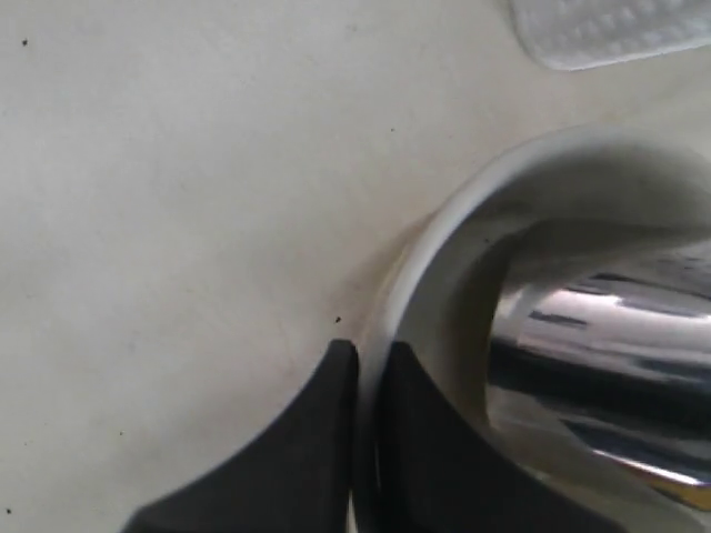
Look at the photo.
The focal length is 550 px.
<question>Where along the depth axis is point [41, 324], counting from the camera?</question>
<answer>0.166 m.</answer>
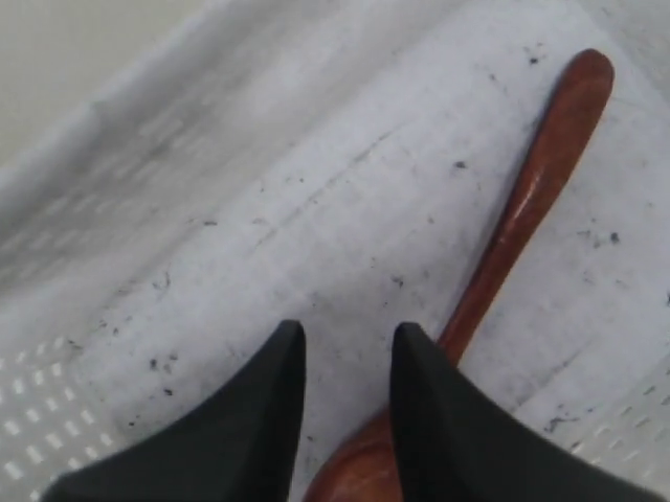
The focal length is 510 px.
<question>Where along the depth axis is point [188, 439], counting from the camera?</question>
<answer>0.068 m.</answer>
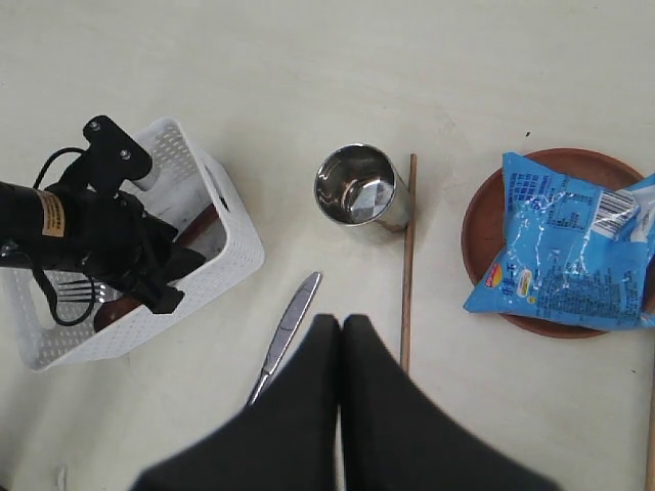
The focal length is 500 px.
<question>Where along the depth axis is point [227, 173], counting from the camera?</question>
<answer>0.524 m.</answer>
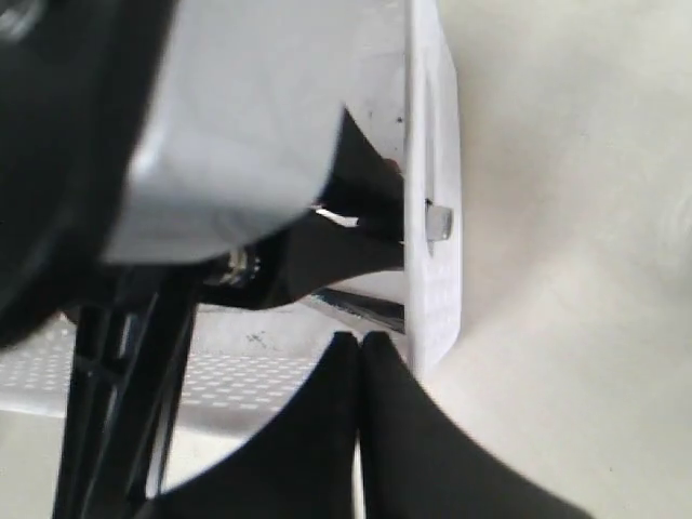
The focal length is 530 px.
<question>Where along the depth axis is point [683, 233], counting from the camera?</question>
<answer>0.188 m.</answer>
